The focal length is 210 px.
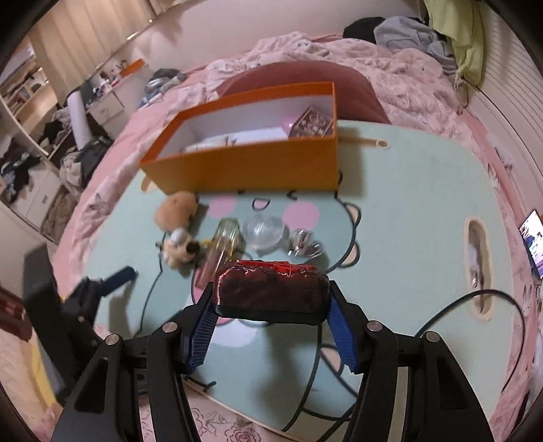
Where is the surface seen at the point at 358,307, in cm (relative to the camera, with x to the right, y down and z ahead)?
(4.2, 3.6, 8.8)

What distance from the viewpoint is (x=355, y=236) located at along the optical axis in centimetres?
17.1

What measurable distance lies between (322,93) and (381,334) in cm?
25.5

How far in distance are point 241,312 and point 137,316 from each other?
169 millimetres

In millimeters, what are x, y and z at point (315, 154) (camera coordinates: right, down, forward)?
(36, -63, 160)

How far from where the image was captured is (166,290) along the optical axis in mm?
193

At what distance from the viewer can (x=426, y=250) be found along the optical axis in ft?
0.47

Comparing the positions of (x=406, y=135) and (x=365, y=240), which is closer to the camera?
(x=365, y=240)

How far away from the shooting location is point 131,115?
102.2cm

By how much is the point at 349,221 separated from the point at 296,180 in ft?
0.21

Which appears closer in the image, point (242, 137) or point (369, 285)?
point (369, 285)

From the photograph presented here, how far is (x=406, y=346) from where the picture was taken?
63 millimetres

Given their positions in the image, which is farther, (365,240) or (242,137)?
(242,137)

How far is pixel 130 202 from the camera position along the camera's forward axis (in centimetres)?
29.8

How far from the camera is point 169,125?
26.0 cm

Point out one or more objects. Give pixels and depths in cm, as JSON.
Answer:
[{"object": "orange container", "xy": [244, 170], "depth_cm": 20.2}, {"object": "brown patterned box", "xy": [311, 124], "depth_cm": 22.0}, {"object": "dark red block", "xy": [272, 292], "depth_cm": 10.0}]

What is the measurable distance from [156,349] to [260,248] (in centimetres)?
13.0

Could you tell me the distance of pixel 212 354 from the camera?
149 millimetres
